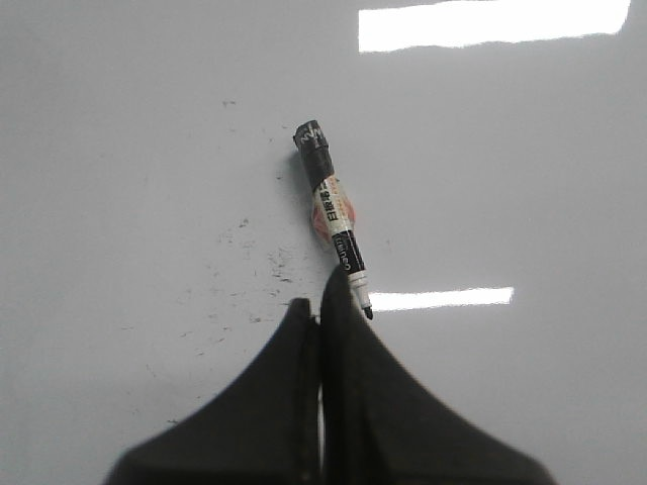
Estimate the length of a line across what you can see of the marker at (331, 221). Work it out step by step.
Real size ≈ 2.8 cm
Edges: (314, 226), (354, 216)
Apparent size = √((354 - 314)² + (226 - 216)²) = 41 px
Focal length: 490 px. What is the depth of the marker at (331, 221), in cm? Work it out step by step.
Depth = focal length × real size / apparent size = 490 × 2.8 / 41 = 33.5 cm
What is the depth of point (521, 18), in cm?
38.5
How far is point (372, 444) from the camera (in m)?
0.065
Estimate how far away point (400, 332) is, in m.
0.331
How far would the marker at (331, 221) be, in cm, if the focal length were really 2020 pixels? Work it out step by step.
Depth = focal length × real size / apparent size = 2020 × 2.8 / 41 = 138.0 cm
